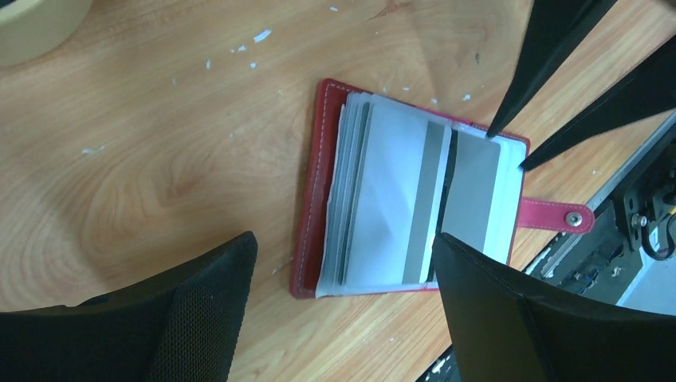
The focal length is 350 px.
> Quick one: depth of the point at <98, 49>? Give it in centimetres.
That's 11.9 centimetres.
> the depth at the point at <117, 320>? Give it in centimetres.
About 6.0 centimetres.
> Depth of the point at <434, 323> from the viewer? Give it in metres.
It's about 0.215 metres away.
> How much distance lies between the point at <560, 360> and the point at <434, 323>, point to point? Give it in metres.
About 0.164 metres.
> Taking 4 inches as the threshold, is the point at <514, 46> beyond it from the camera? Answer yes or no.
yes
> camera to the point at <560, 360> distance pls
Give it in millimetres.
It's roughly 61 millimetres from the lens.
